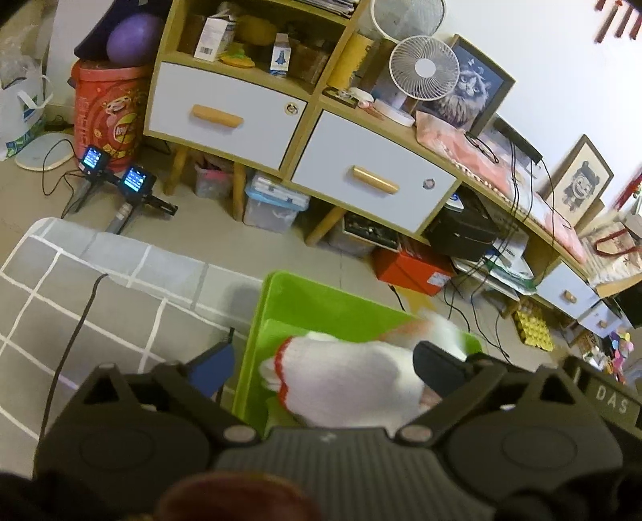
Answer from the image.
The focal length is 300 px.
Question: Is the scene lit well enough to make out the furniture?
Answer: Yes, the room is brightly lit and the furniture is easy to make out.

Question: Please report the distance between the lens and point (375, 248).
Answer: 97.5 cm.

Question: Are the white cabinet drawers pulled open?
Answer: No, the white drawers look closed.

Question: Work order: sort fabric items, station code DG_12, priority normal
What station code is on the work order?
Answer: DG_12

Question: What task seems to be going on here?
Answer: The gripper seems to be picking up or placing white fabric items in a green bin.

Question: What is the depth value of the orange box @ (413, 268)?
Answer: 89.7 cm.

